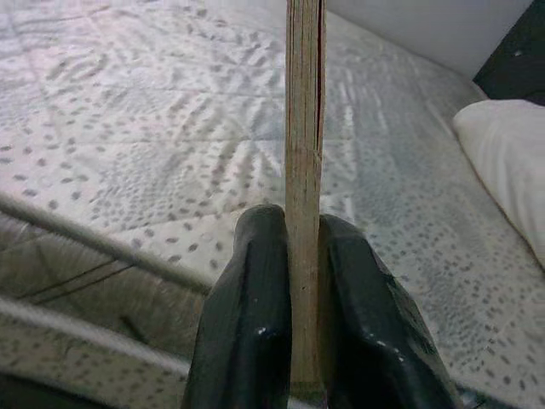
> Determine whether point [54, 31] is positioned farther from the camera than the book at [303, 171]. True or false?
true
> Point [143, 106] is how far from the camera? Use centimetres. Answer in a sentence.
Along the camera's viewing axis, point [143, 106] is 36.8cm out.
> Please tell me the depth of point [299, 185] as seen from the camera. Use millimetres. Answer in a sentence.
Looking through the camera, point [299, 185] is about 86mm away.
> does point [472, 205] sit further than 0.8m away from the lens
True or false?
false
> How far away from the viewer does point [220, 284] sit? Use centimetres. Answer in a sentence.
From the lens, point [220, 284] is about 7.0cm away.
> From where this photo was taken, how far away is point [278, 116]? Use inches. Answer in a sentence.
Looking through the camera, point [278, 116] is about 18.8in away.
